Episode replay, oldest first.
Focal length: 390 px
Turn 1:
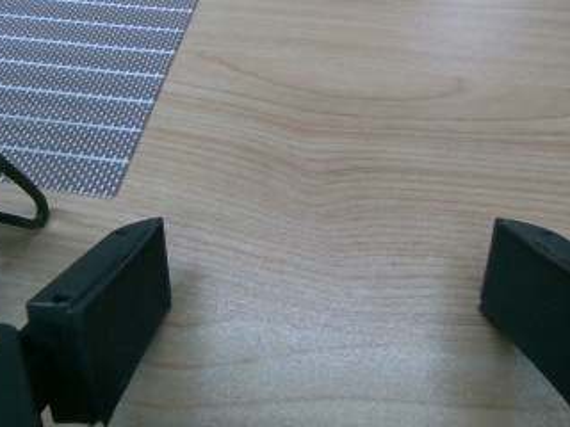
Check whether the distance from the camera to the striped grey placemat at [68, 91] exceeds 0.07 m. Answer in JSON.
{"value": true}
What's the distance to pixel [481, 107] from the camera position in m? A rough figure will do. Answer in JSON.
{"value_m": 0.13}
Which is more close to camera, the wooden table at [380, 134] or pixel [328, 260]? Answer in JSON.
{"value": "pixel [328, 260]"}
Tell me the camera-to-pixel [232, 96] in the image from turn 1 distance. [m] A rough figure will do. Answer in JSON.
{"value_m": 0.14}
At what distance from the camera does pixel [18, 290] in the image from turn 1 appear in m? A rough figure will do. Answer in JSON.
{"value_m": 0.10}
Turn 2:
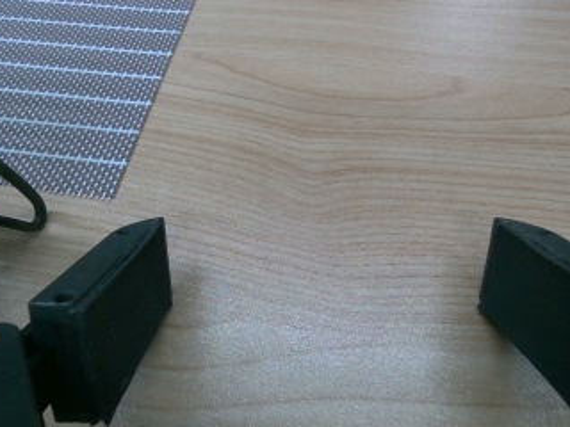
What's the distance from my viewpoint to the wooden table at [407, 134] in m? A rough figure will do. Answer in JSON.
{"value_m": 0.13}
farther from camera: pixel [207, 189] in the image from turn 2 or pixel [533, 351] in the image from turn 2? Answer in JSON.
{"value": "pixel [207, 189] in the image from turn 2"}
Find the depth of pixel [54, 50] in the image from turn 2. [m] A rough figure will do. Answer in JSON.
{"value_m": 0.15}
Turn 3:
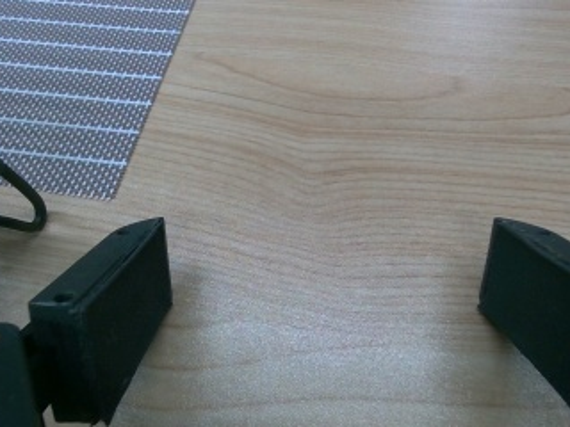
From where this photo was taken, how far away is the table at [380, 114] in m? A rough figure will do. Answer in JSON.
{"value_m": 0.13}
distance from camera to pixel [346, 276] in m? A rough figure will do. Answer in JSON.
{"value_m": 0.11}
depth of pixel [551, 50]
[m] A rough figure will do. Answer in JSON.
{"value_m": 0.15}
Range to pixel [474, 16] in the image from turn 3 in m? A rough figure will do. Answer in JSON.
{"value_m": 0.16}
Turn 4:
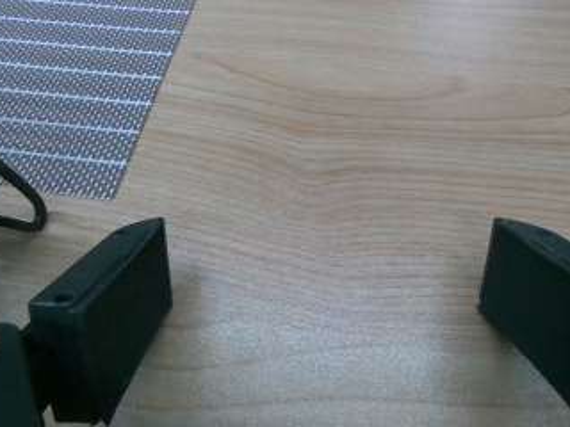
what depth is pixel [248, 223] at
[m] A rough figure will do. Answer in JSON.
{"value_m": 0.11}
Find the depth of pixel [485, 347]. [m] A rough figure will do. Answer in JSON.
{"value_m": 0.10}
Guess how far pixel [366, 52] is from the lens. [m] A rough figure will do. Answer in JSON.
{"value_m": 0.15}
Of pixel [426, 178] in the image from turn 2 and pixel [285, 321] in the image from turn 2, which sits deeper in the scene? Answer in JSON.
{"value": "pixel [426, 178] in the image from turn 2"}
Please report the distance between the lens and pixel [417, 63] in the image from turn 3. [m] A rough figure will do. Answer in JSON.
{"value_m": 0.14}
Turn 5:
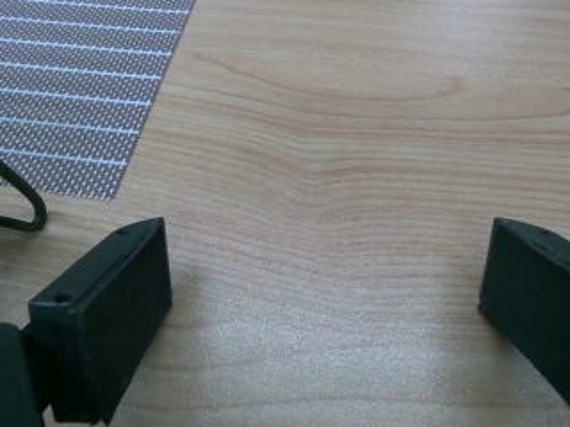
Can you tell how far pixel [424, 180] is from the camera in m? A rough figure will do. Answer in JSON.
{"value_m": 0.12}
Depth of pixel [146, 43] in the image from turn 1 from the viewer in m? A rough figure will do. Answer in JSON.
{"value_m": 0.15}
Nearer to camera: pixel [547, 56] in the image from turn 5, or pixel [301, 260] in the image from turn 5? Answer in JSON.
{"value": "pixel [301, 260] in the image from turn 5"}
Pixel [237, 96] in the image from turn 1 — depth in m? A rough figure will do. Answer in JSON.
{"value_m": 0.14}
